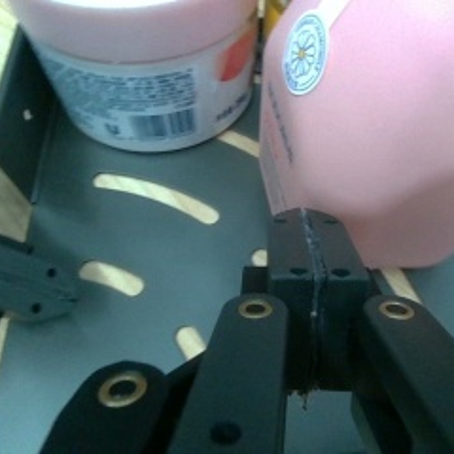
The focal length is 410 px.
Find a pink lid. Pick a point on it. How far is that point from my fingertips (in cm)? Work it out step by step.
Where the fingertips would meet: at (292, 250), depth ~ 11.2 cm
Pink lid: at (103, 31), depth ~ 12.5 cm
Ahead = object depth - fingertip depth = 12.5 - 11.2 = 1.3 cm
Right of the fingertips ~ -5.7 cm
Down from the fingertips ~ -6.6 cm
Distance = sqrt(ahead**2 + right**2 + down**2) = sqrt(1.3**2 + (-5.7)**2 + (-6.6)**2) = 8.8 cm
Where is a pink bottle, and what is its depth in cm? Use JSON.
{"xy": [413, 89], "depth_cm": 8.2}
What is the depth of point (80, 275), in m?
0.154
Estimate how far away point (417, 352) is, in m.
0.061
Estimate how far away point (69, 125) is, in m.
0.185
